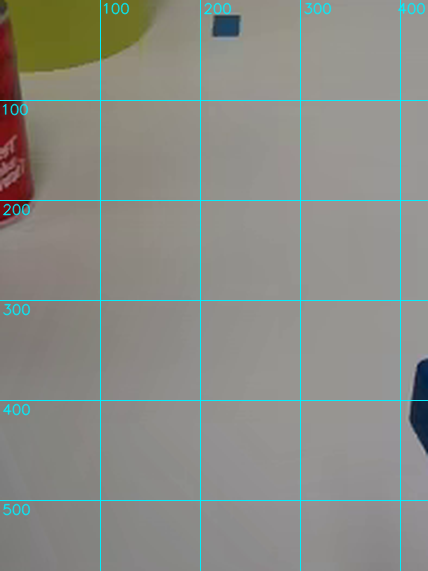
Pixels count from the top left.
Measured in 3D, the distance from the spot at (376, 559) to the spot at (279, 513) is 3 cm.
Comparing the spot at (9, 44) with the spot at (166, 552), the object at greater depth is the spot at (9, 44).
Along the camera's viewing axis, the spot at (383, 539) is 28 cm out.
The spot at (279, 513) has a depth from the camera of 29 cm.
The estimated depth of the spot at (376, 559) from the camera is 28 cm.
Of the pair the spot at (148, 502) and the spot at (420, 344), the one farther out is the spot at (420, 344).
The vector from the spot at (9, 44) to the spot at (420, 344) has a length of 21 cm.
